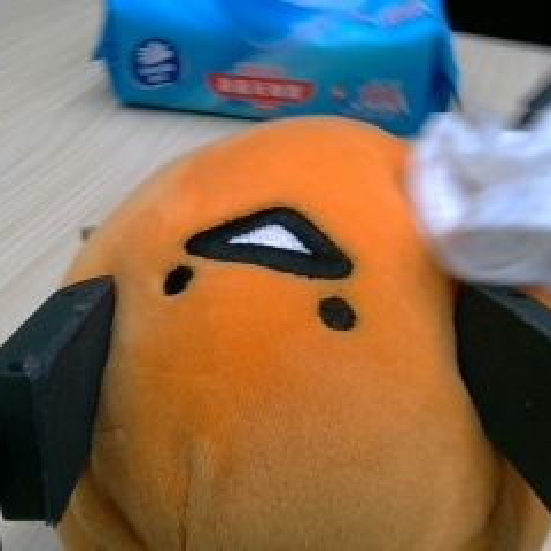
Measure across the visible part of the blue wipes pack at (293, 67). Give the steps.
Physical span: about 19.7 cm
Edge pixels: (109, 67), (455, 67)
Span in the image = 455 - 109 = 346 px
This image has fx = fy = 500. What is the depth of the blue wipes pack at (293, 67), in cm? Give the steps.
Depth = focal length * physical span / span in the image = 500 * 19.7 / 346 = 28.5 cm
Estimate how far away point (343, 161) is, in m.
0.09
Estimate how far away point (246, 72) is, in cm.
27.7
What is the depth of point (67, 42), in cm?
39.3
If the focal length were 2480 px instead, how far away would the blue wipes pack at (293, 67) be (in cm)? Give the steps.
Depth = focal length * physical span / span in the image = 2480 * 19.7 / 346 = 141.2 cm
